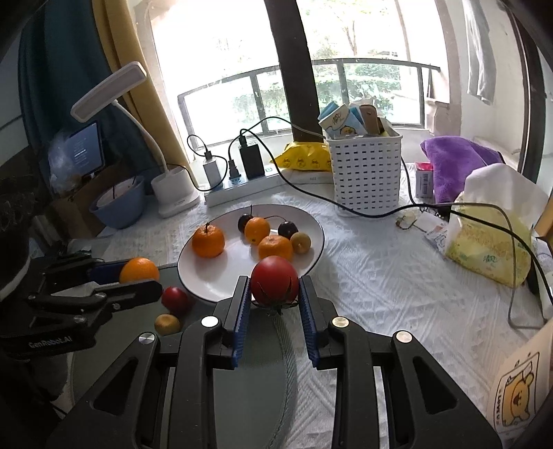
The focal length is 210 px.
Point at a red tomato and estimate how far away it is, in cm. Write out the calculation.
Pixel: (275, 285)
Endpoints: (250, 280), (298, 281)
Apparent size = sqrt((298 - 250)^2 + (281 - 280)^2) = 48 px
Actual size: about 2.7 cm
Distance = focal length * actual size / apparent size = 210 * 2.7 / 48 = 11.8 cm
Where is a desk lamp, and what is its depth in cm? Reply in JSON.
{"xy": [173, 193], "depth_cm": 44.2}
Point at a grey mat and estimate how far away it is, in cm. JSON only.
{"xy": [256, 387], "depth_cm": 13.8}
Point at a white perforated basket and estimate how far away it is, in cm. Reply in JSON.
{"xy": [366, 173], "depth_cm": 25.0}
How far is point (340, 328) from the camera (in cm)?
7.4
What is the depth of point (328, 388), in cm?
12.7
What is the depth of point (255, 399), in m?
0.128
